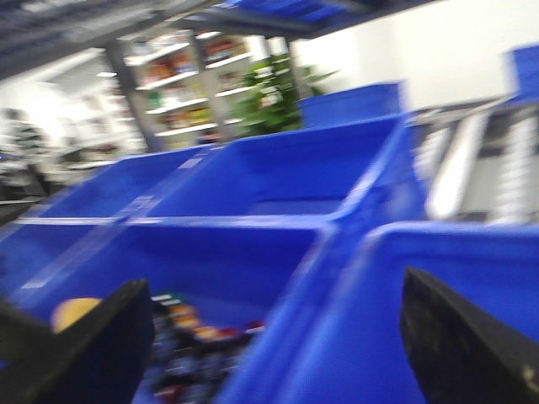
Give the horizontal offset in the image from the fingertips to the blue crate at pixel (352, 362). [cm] I'd say 6.7 cm right.
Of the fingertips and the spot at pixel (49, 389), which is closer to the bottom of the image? The spot at pixel (49, 389) is nearer the bottom of the image than the fingertips.
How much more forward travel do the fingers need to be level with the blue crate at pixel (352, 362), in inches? 6.8 in forward.
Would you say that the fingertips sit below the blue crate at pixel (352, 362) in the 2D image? No.
